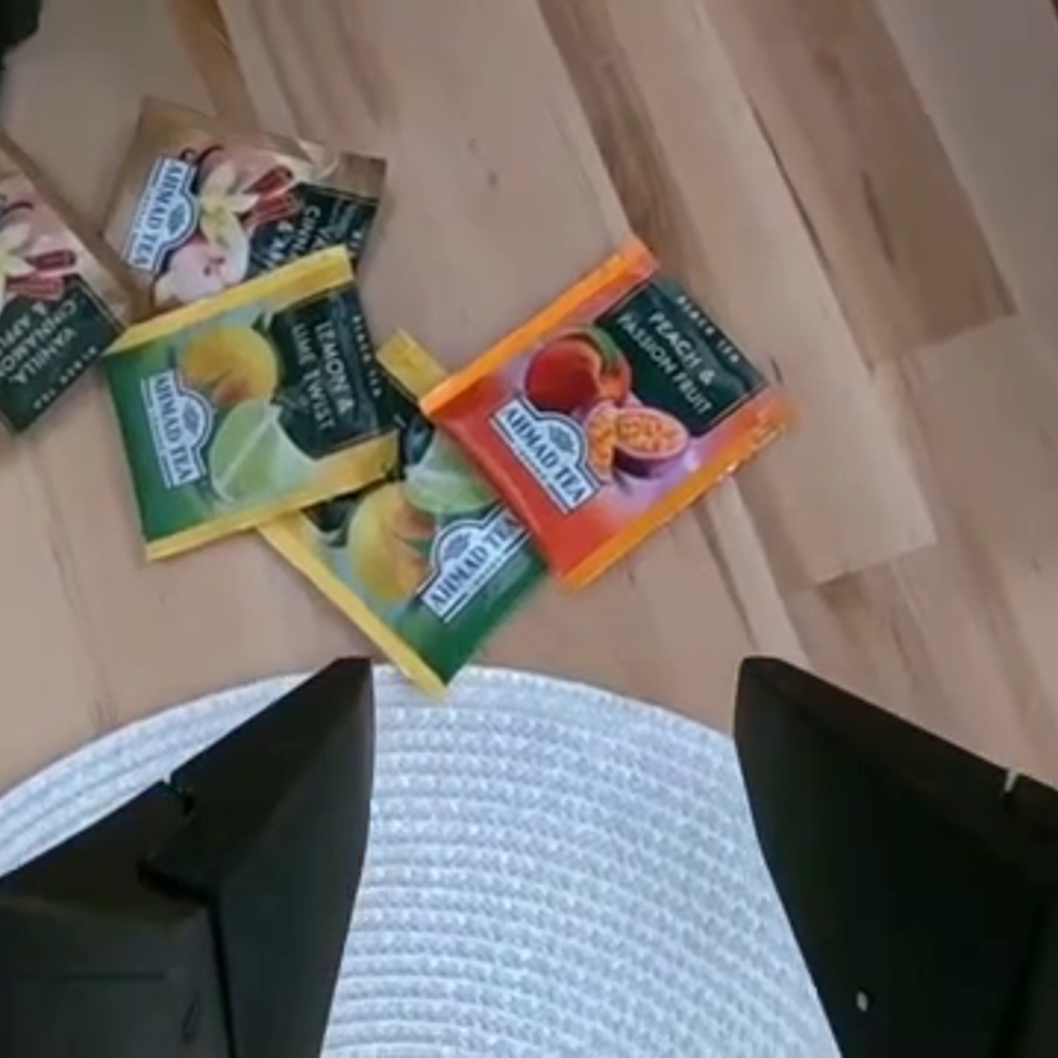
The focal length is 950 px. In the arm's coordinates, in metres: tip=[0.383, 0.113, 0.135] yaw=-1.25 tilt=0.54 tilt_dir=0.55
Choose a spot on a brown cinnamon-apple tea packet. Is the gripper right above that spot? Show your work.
Brown cinnamon-apple tea packet: at (4, 298)
Going straight down, the gripper lands at: (600, 686)
Gap right in the image ≈ -0.163 m
Gap up in the image ≈ 0.107 m
Image right, in the arm's axes = (cos(yaw), sin(yaw)) = (cos(-1.25), sin(-1.25)) = (0.315, -0.949)
Image up, in the arm's axes = (-sin(yaw), cos(yaw)) = (0.949, 0.315)
Move = gap right · image right + gap up · image up = -0.163 · (0.315, -0.949) + 0.107 · (0.949, 0.315) = (0.050, 0.188) m
Target = tip + move = (0.383, 0.113) + (0.050, 0.188) = (0.433, 0.301) m
Distance to move = √(0.050² + 0.188²) = 0.195 m
Lined up (within 0.02 m)? 0.195 ≥ 0.02, so no
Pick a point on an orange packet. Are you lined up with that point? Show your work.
Orange packet: at (612, 409)
Going straight down, the gripper lands at: (600, 686)
Gap right in the image ≈ 0.005 m
Gap up in the image ≈ 0.071 m
Image right, in the arm's axes = (cos(yaw), sin(yaw)) = (cos(-1.25), sin(-1.25)) = (0.315, -0.949)
Image up, in the arm's axes = (-sin(yaw), cos(yaw)) = (0.949, 0.315)
Move = gap right · image right + gap up · image up = 0.005 · (0.315, -0.949) + 0.071 · (0.949, 0.315) = (0.069, 0.018) m
Target = tip + move = (0.383, 0.113) + (0.069, 0.018) = (0.452, 0.131) m
Distance to move = √(0.069² + 0.018²) = 0.071 m
Lined up (within 0.02 m)? 0.071 ≥ 0.02, so no
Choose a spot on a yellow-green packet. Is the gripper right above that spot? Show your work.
Yellow-green packet: at (245, 371)
Going straight down, the gripper lands at: (600, 686)
Gap right in the image ≈ -0.092 m
Gap up in the image ≈ 0.083 m
Image right, in the arm's axes = (cos(yaw), sin(yaw)) = (cos(-1.25), sin(-1.25)) = (0.315, -0.949)
Image up, in the arm's axes = (-sin(yaw), cos(yaw)) = (0.949, 0.315)
Move = gap right · image right + gap up · image up = -0.092 · (0.315, -0.949) + 0.083 · (0.949, 0.315) = (0.050, 0.113) m
Target = tip + move = (0.383, 0.113) + (0.050, 0.113) = (0.433, 0.226) m
Distance to move = √(0.050² + 0.113²) = 0.124 m
Lined up (within 0.02 m)? 0.124 ≥ 0.02, so no
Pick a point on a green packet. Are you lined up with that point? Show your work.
Green packet: at (415, 548)
Going straight down, the gripper lands at: (600, 686)
Gap right in the image ≈ -0.047 m
Gap up in the image ≈ 0.036 m
Image right, in the arm's axes = (cos(yaw), sin(yaw)) = (cos(-1.25), sin(-1.25)) = (0.315, -0.949)
Image up, in the arm's axes = (-sin(yaw), cos(yaw)) = (0.949, 0.315)
Move = gap right · image right + gap up · image up = -0.047 · (0.315, -0.949) + 0.036 · (0.949, 0.315) = (0.019, 0.056) m
Target = tip + move = (0.383, 0.113) + (0.019, 0.056) = (0.402, 0.169) m
Distance to move = √(0.019² + 0.056²) = 0.059 m
Lined up (within 0.02 m)? 0.059 ≥ 0.02, so no
